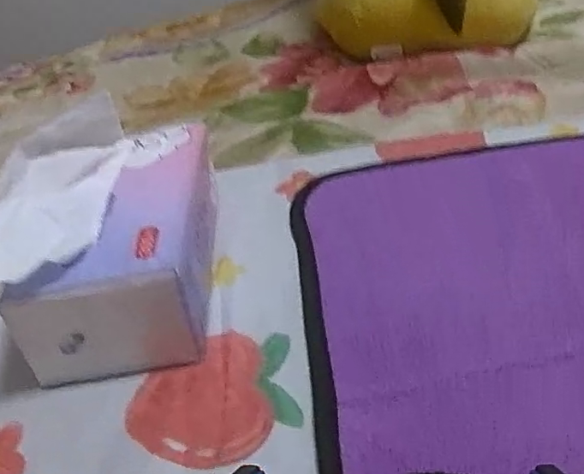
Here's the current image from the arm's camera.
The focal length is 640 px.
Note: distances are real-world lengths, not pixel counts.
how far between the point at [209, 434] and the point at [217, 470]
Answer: 0.020 meters
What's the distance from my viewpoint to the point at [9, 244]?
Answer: 0.276 meters
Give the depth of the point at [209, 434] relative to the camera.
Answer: 0.254 meters
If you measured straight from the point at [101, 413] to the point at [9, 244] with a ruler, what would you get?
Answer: 0.088 meters
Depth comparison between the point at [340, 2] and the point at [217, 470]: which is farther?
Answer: the point at [340, 2]
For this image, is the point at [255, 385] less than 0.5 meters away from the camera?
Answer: yes
